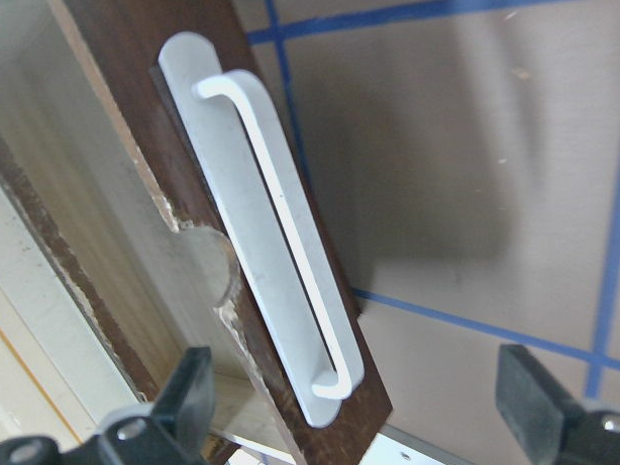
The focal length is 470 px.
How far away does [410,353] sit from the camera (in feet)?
1.455

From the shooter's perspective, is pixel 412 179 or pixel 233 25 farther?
pixel 412 179

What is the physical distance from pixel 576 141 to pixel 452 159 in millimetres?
75

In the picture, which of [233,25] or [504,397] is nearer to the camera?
[504,397]

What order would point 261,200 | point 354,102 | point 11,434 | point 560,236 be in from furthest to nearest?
point 354,102, point 560,236, point 11,434, point 261,200

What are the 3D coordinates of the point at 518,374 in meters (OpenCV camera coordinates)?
(0.056, 0.038, 0.126)

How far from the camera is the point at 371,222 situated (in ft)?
1.282

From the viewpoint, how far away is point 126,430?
9.7 cm

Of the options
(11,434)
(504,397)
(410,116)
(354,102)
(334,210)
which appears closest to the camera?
(504,397)

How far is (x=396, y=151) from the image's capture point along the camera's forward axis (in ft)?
1.108

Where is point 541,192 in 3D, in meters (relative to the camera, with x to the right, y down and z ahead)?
(0.142, -0.024, 0.286)

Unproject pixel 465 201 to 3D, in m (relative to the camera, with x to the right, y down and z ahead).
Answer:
(0.107, -0.021, 0.324)

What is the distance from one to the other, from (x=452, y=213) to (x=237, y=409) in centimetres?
21.3

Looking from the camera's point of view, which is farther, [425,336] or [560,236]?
[425,336]

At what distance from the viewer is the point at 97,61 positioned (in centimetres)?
17.8

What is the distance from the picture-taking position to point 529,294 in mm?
328

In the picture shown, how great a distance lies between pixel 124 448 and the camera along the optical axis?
92mm

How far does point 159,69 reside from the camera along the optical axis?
193mm

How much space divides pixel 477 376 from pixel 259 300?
264 mm

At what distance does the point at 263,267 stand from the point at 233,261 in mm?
14

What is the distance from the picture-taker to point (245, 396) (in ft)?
1.156

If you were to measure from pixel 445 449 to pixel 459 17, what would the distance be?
414mm

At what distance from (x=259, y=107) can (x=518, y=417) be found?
0.140 metres
